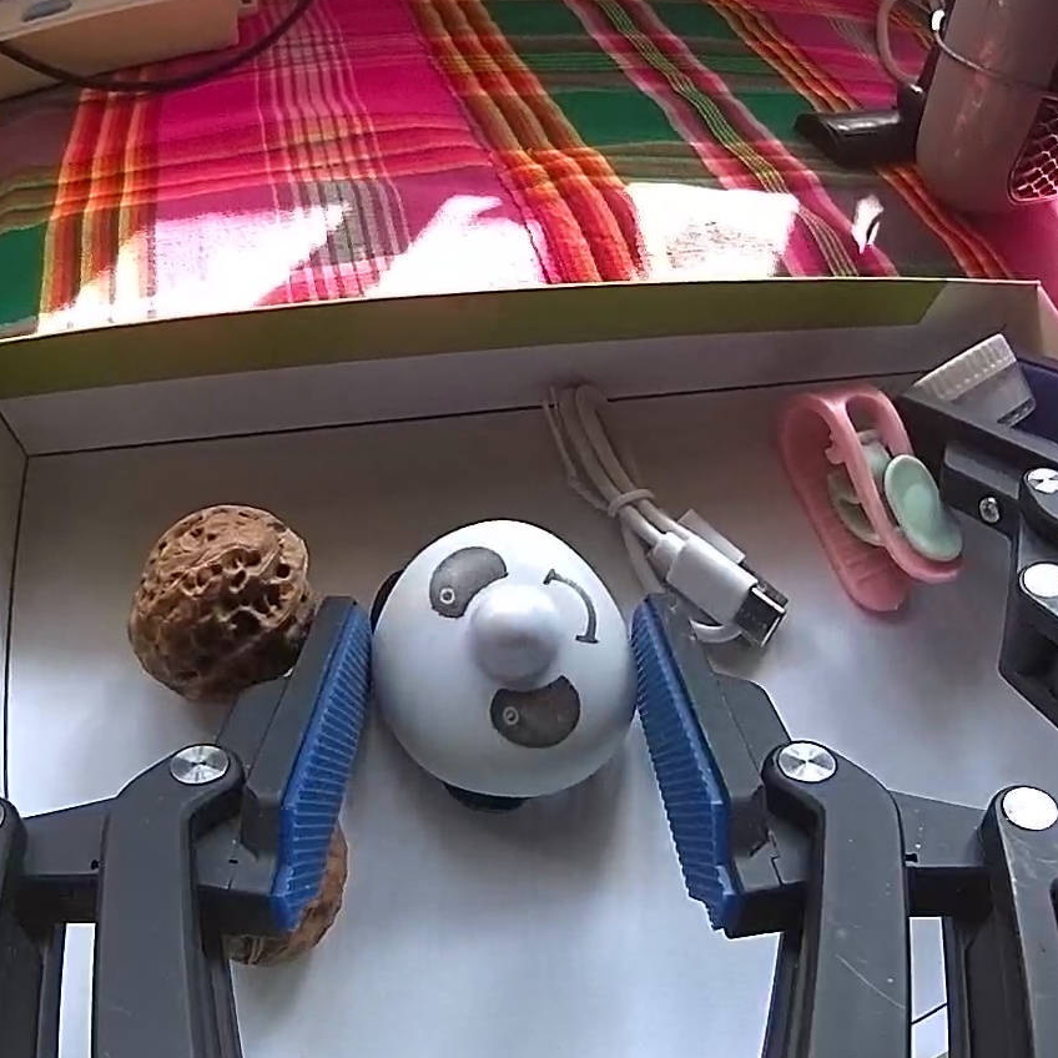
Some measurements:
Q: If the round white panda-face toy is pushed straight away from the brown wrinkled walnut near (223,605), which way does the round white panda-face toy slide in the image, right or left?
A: Right
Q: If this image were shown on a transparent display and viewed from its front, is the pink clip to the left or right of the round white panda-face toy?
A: Right
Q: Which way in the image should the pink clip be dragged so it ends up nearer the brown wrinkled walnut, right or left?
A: Left
